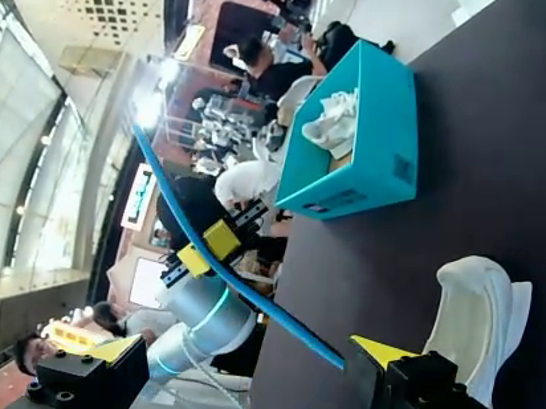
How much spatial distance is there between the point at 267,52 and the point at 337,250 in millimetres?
1478

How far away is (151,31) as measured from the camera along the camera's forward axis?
5.118 meters

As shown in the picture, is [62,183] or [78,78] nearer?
[78,78]

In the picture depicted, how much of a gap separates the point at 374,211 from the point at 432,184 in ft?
0.522

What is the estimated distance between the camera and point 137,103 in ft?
19.949

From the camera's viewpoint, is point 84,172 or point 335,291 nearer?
point 335,291

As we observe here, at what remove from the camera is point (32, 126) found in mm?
4018

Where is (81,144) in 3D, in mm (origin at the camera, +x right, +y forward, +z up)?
(-4516, 5465, 1595)

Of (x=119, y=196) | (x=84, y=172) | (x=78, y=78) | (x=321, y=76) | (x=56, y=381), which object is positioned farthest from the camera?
(x=119, y=196)

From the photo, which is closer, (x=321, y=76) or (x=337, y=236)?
(x=337, y=236)

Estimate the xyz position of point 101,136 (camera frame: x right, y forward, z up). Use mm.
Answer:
(-4100, 5749, 1785)

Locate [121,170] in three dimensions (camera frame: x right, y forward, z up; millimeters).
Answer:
(-4016, 6666, 1028)

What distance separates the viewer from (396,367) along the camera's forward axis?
68mm

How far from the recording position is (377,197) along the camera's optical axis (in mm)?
487

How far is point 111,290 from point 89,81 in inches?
211.43

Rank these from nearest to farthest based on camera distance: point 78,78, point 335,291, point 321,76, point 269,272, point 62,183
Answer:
point 335,291 → point 321,76 → point 269,272 → point 78,78 → point 62,183

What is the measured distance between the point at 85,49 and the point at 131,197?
13.563ft

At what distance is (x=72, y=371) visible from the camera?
0.054 metres

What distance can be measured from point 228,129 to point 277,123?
891 millimetres

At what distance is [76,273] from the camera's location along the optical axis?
585.9cm

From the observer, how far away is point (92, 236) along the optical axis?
19.768ft

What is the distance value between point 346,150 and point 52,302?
23.809ft

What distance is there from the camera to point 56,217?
16.853ft
